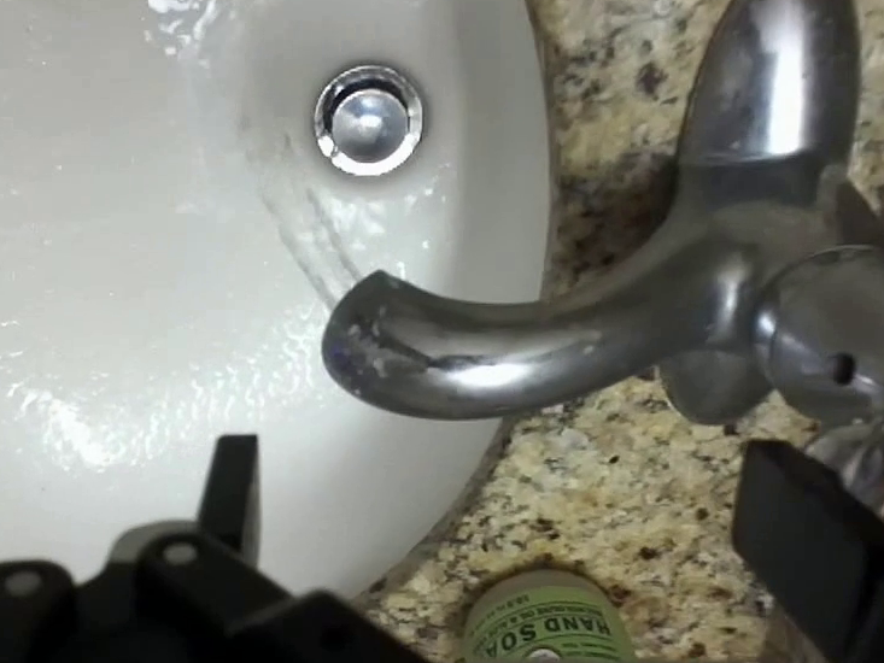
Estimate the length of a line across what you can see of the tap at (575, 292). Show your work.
Actual size ≈ 15.9 cm
Edges: (338, 383), (853, 187)
Size in pixels = √((853 − 338)² + (383 − 187)²) = 551 px
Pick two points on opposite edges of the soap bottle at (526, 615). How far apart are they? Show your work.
Actual size ≈ 6.3 cm
Edges: (466, 615), (621, 615)
Size in pixels = 621 − 466 = 155 px
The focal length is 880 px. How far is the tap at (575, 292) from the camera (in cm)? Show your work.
Distance = focal length × actual size ÷ size in pixels = 880 × 15.9 ÷ 551 = 25.4 cm
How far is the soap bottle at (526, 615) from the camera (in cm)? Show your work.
Distance = focal length × actual size ÷ size in pixels = 880 × 6.3 ÷ 155 = 35.8 cm
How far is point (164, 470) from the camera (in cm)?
47.0
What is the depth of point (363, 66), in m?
0.412
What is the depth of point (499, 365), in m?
0.231
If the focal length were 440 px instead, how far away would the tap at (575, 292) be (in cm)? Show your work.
Distance = focal length × actual size ÷ size in pixels = 440 × 15.9 ÷ 551 = 12.7 cm
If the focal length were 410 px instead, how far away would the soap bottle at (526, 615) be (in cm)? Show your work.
Distance = focal length × actual size ÷ size in pixels = 410 × 6.3 ÷ 155 = 16.7 cm
